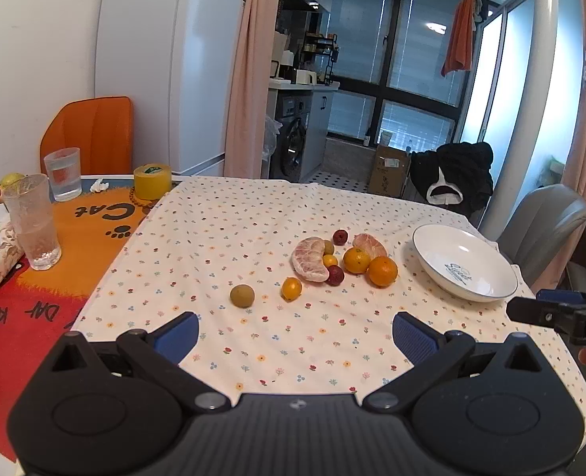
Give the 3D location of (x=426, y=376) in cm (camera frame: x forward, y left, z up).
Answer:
(6.5, -3.5, -3.6)

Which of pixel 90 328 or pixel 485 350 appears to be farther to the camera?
pixel 90 328

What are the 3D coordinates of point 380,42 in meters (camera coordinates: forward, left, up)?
(2.324, -0.835, 1.903)

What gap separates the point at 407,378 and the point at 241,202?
0.516 m

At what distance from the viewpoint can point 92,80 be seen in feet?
3.089

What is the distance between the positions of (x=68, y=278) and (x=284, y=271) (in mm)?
308

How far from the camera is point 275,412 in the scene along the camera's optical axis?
0.055 metres

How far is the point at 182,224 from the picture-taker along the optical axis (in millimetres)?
432

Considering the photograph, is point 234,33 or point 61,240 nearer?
point 61,240

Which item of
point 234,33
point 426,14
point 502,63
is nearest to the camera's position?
point 234,33

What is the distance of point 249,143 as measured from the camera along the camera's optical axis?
133.6cm

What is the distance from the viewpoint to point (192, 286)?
0.330 meters

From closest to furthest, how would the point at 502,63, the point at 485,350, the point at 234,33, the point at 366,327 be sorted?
the point at 485,350 < the point at 366,327 < the point at 234,33 < the point at 502,63

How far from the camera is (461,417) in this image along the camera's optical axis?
4.7 cm

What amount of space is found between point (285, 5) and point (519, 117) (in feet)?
6.060

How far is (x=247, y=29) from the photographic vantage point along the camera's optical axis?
1034mm

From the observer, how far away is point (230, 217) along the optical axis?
501mm

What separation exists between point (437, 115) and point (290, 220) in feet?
8.620

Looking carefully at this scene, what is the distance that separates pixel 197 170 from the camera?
3.750ft

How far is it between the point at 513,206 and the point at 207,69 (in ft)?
4.924

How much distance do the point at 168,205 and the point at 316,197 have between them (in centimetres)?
30.5

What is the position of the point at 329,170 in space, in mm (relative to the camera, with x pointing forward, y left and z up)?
(2995, -371, 704)
